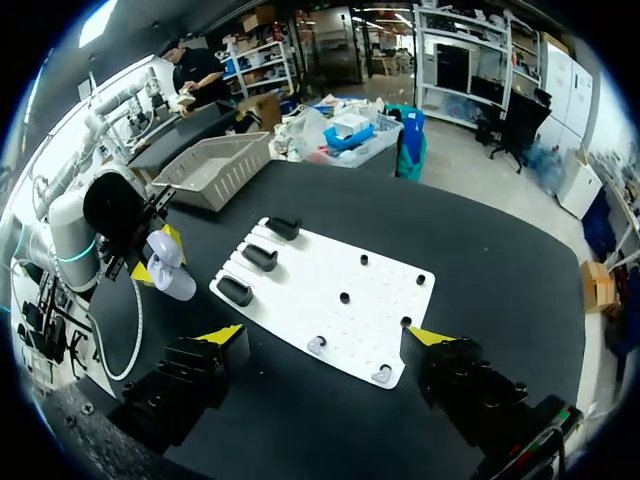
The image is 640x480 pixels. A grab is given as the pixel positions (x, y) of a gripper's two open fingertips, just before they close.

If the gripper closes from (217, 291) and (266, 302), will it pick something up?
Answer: Yes

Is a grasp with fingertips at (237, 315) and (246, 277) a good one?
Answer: Yes

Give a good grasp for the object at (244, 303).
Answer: [[230, 309], [249, 281]]

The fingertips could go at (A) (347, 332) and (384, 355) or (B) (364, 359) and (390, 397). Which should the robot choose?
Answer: B

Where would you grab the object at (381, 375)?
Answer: [[362, 356], [399, 394]]

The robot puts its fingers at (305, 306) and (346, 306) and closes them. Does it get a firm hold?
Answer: No

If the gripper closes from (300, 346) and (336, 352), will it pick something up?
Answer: Yes

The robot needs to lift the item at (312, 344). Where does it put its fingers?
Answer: [[303, 348], [332, 348]]

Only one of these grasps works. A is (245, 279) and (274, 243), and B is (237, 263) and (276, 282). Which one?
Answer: A

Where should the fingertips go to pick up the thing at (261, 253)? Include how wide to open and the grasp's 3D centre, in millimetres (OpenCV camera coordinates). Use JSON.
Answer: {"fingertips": [[254, 276], [271, 249]], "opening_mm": 49, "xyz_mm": [-91, 17, 302]}

